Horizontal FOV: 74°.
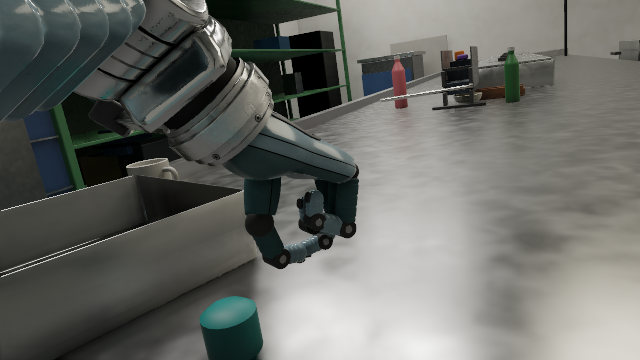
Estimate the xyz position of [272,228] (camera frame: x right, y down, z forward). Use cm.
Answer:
(-3.1, 3.1, 27.2)

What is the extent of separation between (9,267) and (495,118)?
1445mm

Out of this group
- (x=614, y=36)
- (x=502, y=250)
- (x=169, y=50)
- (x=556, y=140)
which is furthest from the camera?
(x=614, y=36)

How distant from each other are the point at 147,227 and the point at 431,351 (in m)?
0.33

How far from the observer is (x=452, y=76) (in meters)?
2.21

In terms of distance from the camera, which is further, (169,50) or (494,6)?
(494,6)

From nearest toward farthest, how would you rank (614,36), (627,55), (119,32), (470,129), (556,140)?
(119,32), (556,140), (470,129), (627,55), (614,36)

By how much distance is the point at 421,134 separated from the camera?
1400 mm

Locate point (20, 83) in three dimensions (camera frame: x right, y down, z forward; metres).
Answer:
(-0.086, -0.028, 0.121)

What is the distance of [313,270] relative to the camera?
1.741ft

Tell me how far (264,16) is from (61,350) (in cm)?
676.9

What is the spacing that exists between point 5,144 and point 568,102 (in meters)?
2.64

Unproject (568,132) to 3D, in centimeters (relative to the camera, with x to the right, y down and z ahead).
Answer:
(65.2, -12.5, 110.6)

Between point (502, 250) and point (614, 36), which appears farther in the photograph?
point (614, 36)

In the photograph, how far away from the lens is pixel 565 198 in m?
0.65

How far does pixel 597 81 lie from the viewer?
7.316 feet

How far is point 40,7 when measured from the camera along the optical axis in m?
0.11

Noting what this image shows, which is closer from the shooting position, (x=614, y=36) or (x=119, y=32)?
(x=119, y=32)

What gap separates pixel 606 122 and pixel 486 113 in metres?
0.53

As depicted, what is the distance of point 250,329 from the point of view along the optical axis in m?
0.37

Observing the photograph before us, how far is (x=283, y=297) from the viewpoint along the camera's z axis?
0.47 m

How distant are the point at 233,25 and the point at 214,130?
6918mm

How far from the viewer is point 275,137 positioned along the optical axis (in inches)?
9.13
